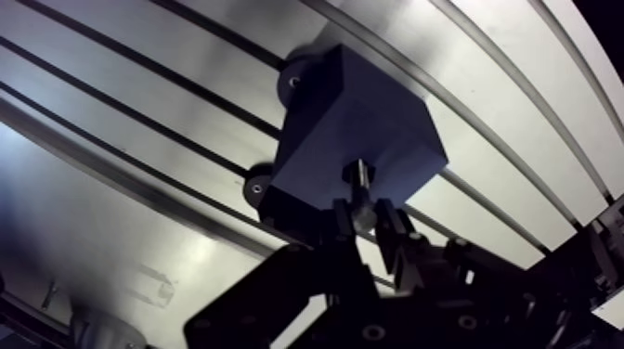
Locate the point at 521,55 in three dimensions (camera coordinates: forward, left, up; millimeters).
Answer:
(206, -158, 87)

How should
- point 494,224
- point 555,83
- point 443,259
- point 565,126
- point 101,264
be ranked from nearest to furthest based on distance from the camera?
point 443,259 → point 555,83 → point 565,126 → point 494,224 → point 101,264

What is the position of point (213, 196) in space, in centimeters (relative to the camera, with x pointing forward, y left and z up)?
(31.8, 7.8, -1.7)

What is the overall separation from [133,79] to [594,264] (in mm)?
2027

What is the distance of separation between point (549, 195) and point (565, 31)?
171 millimetres

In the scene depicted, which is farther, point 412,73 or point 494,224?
point 494,224

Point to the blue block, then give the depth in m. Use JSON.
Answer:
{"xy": [362, 130], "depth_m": 0.180}

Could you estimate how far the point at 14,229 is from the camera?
381 mm

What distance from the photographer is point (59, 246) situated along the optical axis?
0.386 m

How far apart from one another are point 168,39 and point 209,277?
264 millimetres

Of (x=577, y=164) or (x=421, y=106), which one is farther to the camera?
(x=577, y=164)

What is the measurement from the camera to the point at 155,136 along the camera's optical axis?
0.281m

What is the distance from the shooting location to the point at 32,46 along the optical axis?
22.6cm

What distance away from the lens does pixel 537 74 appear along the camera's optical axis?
21.3 cm

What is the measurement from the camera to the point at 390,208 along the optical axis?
0.162 meters

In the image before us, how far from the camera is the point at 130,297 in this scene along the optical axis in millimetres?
443

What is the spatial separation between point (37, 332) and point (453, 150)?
0.879 m

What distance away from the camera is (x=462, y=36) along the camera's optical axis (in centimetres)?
20.6
